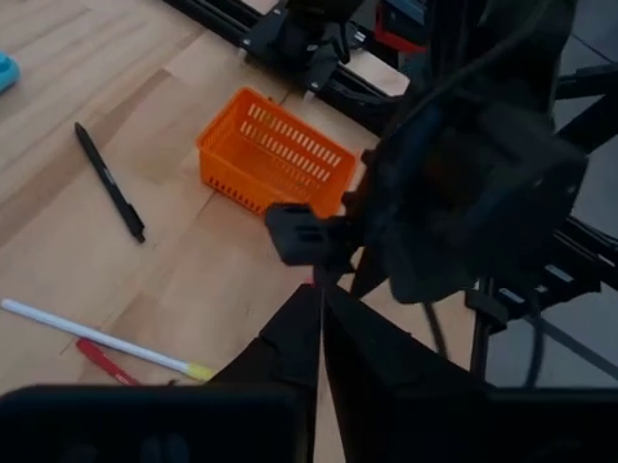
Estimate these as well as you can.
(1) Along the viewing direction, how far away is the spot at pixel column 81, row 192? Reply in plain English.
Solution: The camera sees the spot at pixel column 81, row 192 at a depth of 37.2 cm.
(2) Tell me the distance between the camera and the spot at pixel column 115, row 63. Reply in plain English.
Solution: The depth at the spot at pixel column 115, row 63 is 46.8 cm.
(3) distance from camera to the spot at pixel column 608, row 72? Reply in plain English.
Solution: The spot at pixel column 608, row 72 sits 46.3 cm from the camera.
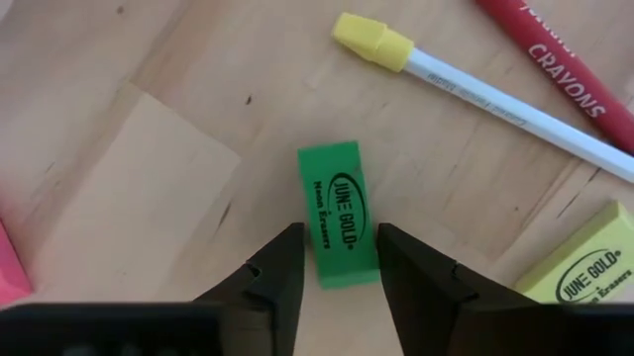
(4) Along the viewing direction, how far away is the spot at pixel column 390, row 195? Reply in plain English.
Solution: The camera sees the spot at pixel column 390, row 195 at a depth of 10.7 cm.
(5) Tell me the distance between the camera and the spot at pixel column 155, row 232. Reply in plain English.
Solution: The depth at the spot at pixel column 155, row 232 is 10.8 cm.
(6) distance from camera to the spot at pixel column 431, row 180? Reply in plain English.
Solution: The spot at pixel column 431, row 180 sits 10.7 cm from the camera.
